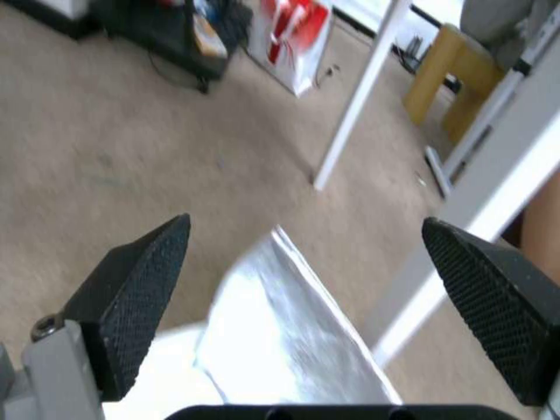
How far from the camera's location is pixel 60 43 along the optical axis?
2.635 ft

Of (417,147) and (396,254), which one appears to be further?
(417,147)

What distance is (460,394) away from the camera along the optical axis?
63.1 cm

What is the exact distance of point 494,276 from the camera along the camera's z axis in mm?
84

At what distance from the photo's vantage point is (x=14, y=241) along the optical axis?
1.528 ft

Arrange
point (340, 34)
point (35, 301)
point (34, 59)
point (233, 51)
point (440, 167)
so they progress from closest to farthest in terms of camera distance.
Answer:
1. point (35, 301)
2. point (34, 59)
3. point (233, 51)
4. point (440, 167)
5. point (340, 34)

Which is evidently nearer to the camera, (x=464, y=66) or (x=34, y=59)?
(x=34, y=59)

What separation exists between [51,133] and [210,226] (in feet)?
1.253

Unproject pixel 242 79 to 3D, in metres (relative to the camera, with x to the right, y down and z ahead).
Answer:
(-0.154, -0.394, 1.124)

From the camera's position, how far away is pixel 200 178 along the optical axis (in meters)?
0.728

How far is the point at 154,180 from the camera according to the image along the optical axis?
662 mm

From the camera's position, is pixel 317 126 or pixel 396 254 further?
pixel 317 126

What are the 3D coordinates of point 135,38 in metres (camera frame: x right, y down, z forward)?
(-0.461, -0.411, 0.884)

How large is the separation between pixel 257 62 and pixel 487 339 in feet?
4.272

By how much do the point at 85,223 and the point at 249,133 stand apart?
0.525 m

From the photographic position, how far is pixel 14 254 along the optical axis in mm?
455

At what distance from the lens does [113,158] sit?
25.61 inches

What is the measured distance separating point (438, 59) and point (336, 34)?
2.716 feet

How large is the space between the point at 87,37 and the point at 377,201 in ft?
3.382

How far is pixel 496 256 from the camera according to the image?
0.088 metres

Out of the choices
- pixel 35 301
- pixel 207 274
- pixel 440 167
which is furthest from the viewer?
pixel 440 167

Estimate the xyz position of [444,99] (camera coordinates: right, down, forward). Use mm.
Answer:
(1409, -726, 2422)

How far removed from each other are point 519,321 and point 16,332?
0.554 meters
